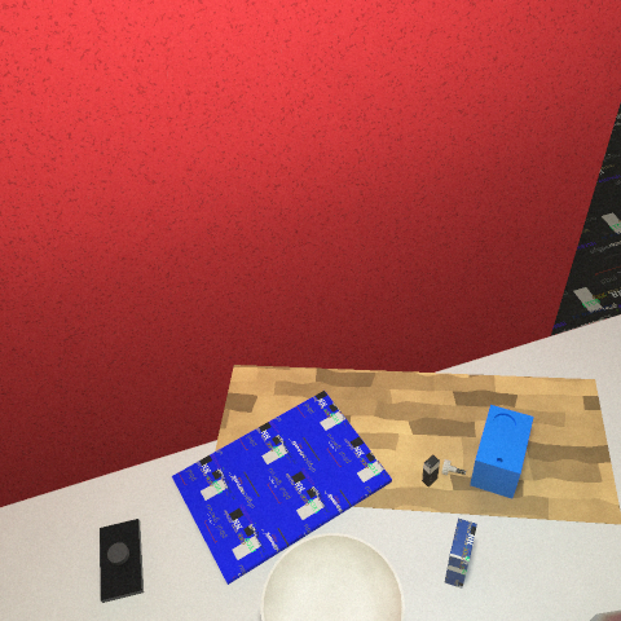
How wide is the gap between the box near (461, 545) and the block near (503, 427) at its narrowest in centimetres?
8

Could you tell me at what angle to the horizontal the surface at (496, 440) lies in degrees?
0

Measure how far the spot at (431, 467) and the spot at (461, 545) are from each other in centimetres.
12

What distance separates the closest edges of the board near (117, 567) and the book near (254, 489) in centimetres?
6

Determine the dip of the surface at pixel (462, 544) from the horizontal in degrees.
0

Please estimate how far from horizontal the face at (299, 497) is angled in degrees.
0

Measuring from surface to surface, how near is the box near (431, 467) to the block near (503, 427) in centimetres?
4

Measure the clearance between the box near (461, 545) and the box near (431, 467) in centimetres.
8

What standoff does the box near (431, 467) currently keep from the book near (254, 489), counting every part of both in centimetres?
4

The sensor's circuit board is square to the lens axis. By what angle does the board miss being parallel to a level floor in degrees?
41

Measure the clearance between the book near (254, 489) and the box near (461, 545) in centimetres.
11

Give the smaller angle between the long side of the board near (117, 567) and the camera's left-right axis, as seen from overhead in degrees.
78

